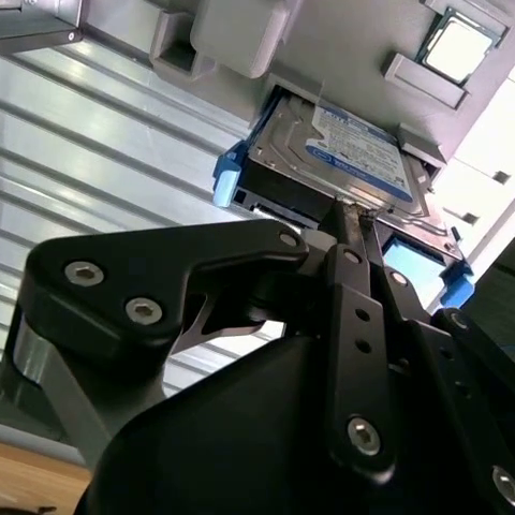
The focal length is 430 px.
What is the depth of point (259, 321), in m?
0.108
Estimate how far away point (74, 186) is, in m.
0.344
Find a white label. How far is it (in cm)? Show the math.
Position in the image: (356, 147)
Endpoints: (313, 126), (404, 171)
Apparent size = √((404 − 313)² + (171 − 126)²) = 102 px
Real size ≈ 5.7 cm
Distance = focal length × real size ÷ apparent size = 430 × 5.7 ÷ 102 = 24.0 cm
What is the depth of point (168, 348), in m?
0.073
